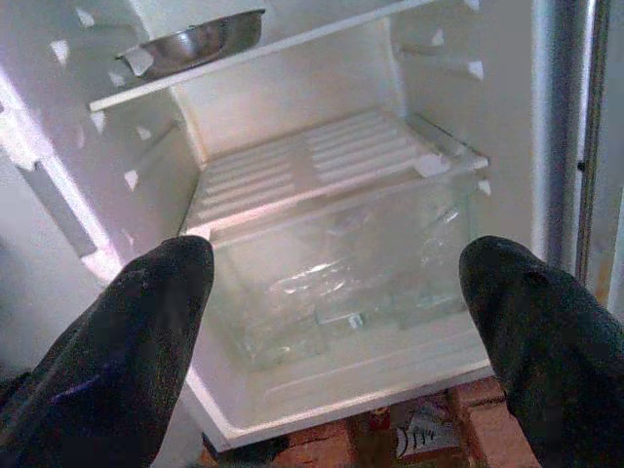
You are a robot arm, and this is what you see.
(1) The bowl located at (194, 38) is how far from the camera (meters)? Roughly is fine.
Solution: around 0.36 m
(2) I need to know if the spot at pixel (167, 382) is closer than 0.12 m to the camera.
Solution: yep
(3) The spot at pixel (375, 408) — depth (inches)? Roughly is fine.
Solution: around 20 in
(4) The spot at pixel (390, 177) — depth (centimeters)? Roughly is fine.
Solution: around 43 cm
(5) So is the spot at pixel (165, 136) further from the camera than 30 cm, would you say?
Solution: yep
